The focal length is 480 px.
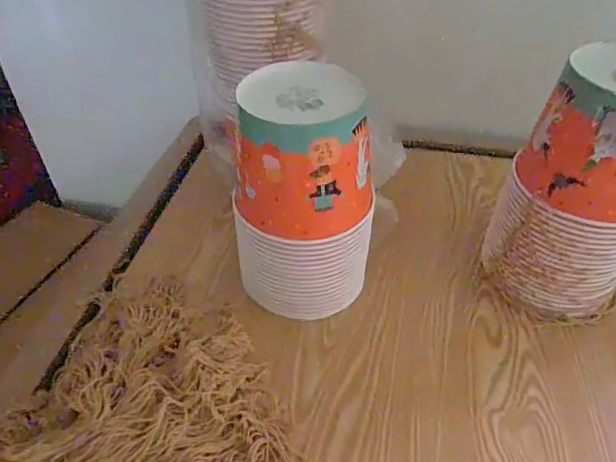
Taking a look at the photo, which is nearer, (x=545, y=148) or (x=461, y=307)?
(x=545, y=148)

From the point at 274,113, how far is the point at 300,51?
0.208 meters

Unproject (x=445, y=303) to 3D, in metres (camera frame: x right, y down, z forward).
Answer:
(0.176, 0.093, 0.624)

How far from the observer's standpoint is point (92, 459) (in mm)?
424

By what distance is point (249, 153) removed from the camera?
47.5 centimetres

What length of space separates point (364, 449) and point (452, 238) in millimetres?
334

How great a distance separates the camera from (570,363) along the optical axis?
0.559 m

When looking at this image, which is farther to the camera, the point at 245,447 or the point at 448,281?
the point at 448,281

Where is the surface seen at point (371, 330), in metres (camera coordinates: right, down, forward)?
(0.077, 0.122, 0.594)

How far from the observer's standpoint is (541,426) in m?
0.510

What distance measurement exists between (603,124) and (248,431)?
1.459 ft

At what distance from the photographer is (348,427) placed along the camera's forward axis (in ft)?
1.664

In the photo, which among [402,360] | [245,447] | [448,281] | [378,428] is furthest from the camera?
[448,281]

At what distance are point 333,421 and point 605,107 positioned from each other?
405 mm

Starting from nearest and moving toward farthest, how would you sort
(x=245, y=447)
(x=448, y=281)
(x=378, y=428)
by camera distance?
(x=245, y=447), (x=378, y=428), (x=448, y=281)

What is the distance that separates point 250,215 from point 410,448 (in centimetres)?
29.1

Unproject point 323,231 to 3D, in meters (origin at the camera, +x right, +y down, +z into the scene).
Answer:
(0.016, 0.000, 0.506)

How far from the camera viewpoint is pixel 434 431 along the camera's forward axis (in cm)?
50.6

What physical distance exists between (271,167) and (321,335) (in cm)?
22.8

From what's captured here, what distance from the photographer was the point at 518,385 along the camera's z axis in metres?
0.542

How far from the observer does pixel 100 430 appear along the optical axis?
1.441 feet

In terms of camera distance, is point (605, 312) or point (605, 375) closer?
point (605, 375)

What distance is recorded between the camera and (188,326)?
0.565 metres
